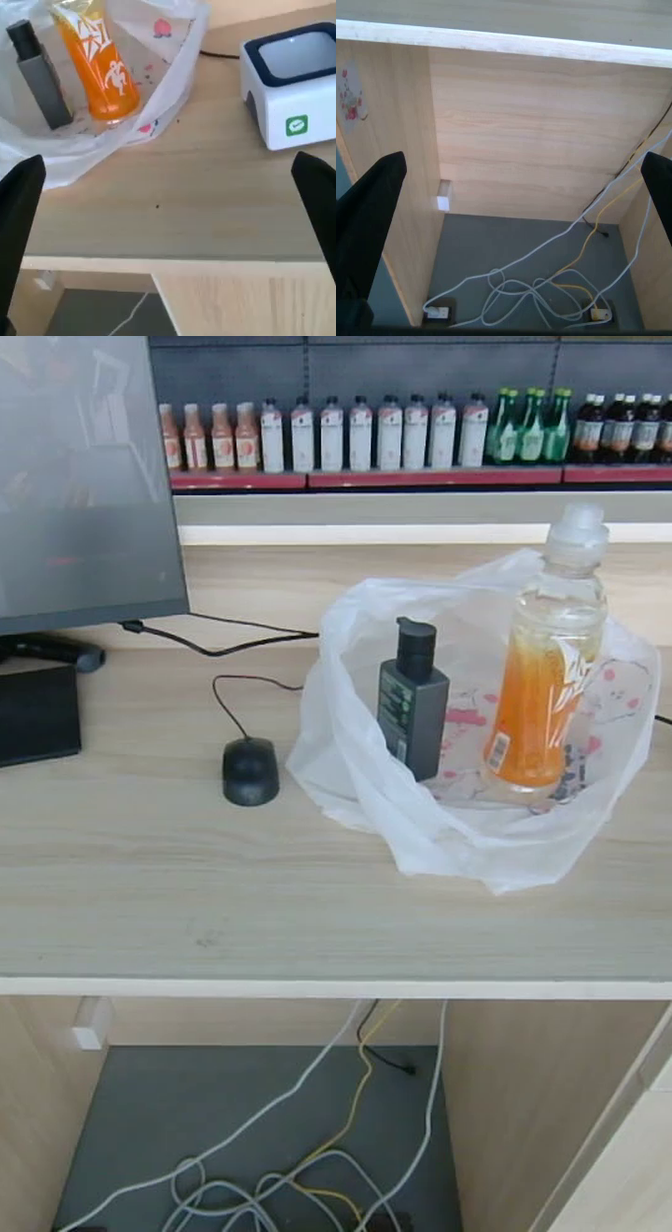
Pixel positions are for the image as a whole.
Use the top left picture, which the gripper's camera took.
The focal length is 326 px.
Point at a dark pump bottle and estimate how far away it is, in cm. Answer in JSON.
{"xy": [35, 80], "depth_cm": 42.4}
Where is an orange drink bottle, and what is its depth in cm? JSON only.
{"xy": [95, 59], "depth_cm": 35.5}
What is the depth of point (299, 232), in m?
0.248
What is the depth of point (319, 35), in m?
0.327
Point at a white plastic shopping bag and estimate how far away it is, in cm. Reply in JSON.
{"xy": [2, 148], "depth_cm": 35.7}
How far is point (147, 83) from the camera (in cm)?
50.0
